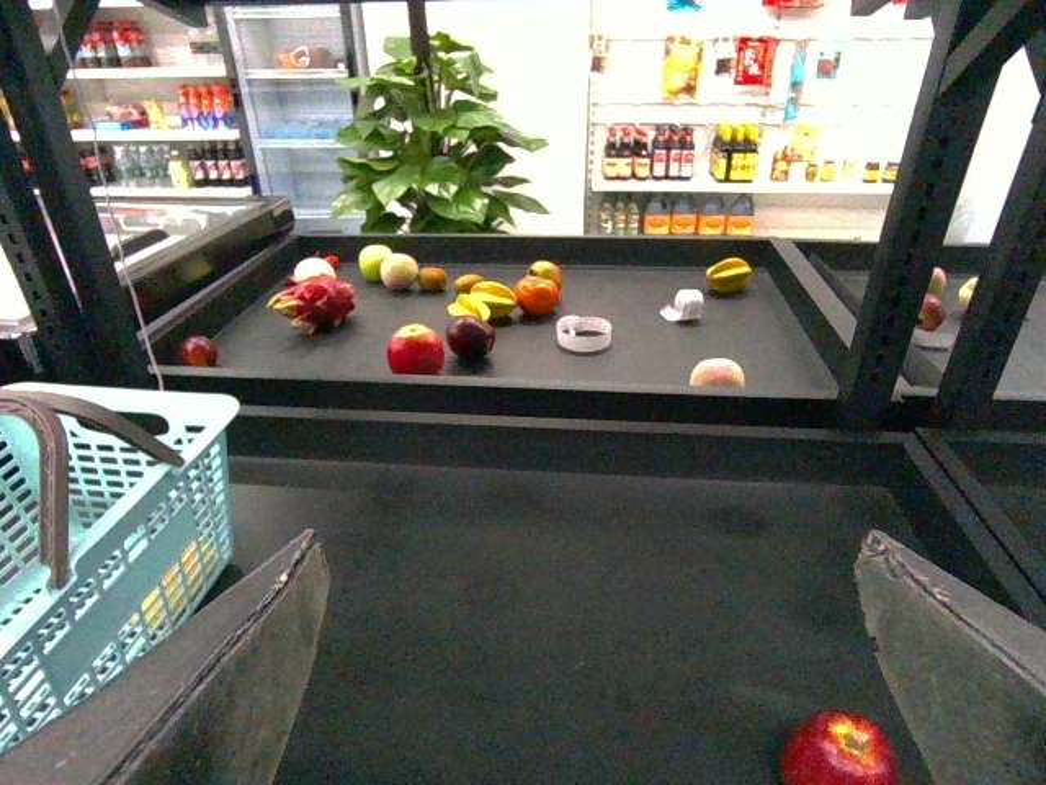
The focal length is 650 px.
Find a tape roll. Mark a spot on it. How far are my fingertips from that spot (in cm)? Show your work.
Where the fingertips would meet: pixel (574, 546), depth ≈ 10.0 cm
Tape roll: pixel (579, 334), depth ≈ 115.3 cm
Forward = object depth - fingertip depth = 115.3 - 10.0 = 105.3 cm
Right of the fingertips ≈ 9.1 cm
Down from the fingertips ≈ -13.9 cm
Total distance = √(forward² + right² + down²) = √(105.3² + 9.1² + (-13.9)²) = 106.6 cm
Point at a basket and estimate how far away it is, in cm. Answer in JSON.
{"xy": [115, 514], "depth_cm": 47.2}
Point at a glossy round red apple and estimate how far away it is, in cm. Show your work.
Location: (469, 336)
Edges: (447, 337), (494, 337)
Apparent size = 494 - 447 = 47 px
Physical size ≈ 7.9 cm
Depth = focal length × physical size / apparent size = 650 × 7.9 / 47 = 109.3 cm
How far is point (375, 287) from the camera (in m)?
1.377
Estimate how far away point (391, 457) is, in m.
0.843
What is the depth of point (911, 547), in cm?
70.2
